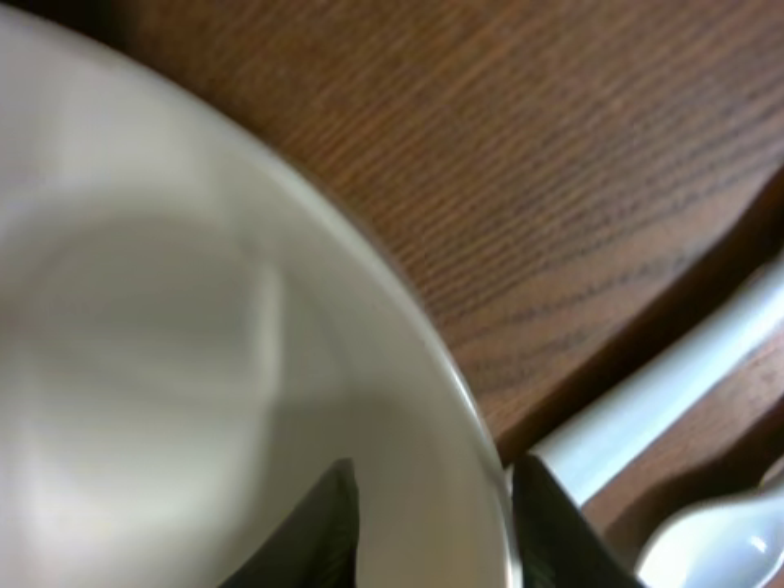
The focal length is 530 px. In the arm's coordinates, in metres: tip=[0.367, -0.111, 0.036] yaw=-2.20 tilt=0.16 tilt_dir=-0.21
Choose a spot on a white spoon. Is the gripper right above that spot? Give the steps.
White spoon: pixel (721, 546)
Where the gripper would land: (431, 381)
Gap right in the image ~ 0.076 m
Gap up in the image ~ -0.042 m
Image right, in the arm's axes = (cos(yaw), sin(yaw)) = (cos(-2.20), sin(-2.20)) = (-0.589, -0.808)
Image up, in the arm's axes = (-sin(yaw), cos(yaw)) = (0.808, -0.589)
Move = gap right * image right + gap up * image up = 0.076 * (-0.589, -0.808) + (-0.042) * (0.808, -0.589) = (-0.079, -0.037) m
Goal = tip + move = (0.367, -0.111) + (-0.079, -0.037) = (0.288, -0.148) m
Distance to move = sqrt((-0.079)**2 + (-0.037)**2) = 0.087 m
Lined up (within 0.02 m)? 0.087 >= 0.02, so no
